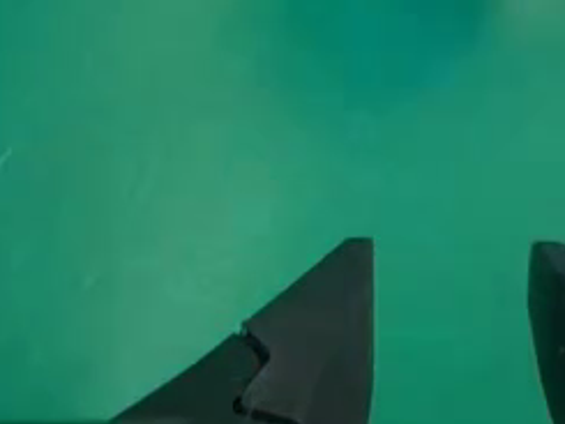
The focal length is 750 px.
Q: Quick check: how far is point (49, 402) from point (139, 358)?
a: 0.6 inches
b: 1.4 inches
c: 2.1 inches
d: 0.9 inches
A: b
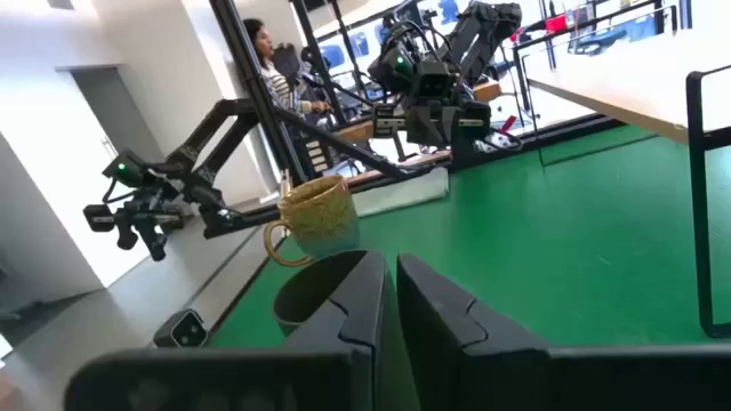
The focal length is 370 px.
Q: Quick check: how far is point (688, 314) from point (573, 176)?
a: 6.5 inches
b: 9.1 inches
c: 12.8 inches
A: c
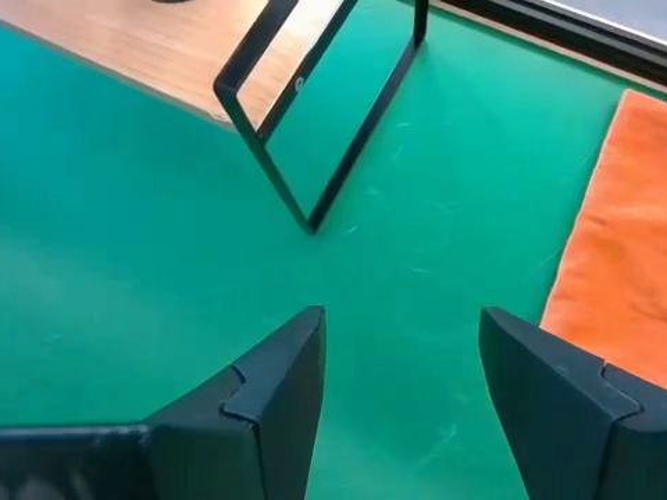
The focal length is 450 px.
Q: Quick check: how far is point (116, 186) from point (467, 246)?
a: 19.2 inches
b: 31.7 inches
c: 11.6 inches
A: c
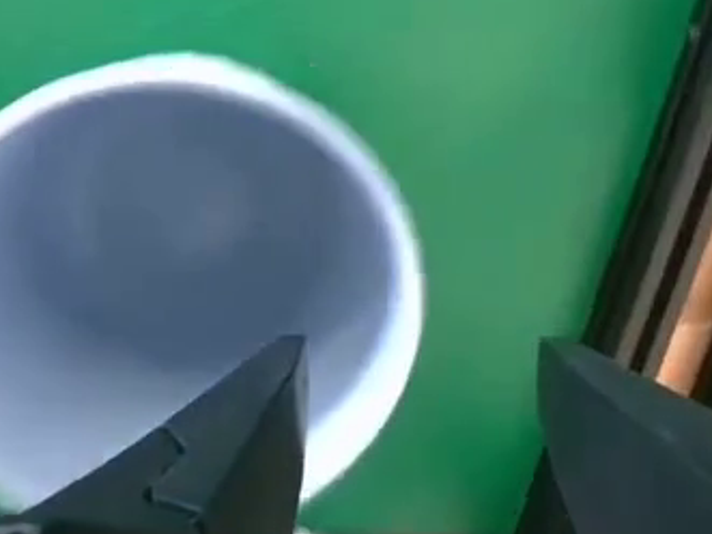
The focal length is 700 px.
Q: Quick check: how far is point (661, 489) from point (437, 341)?
a: 14.4 inches
b: 6.7 inches
A: b
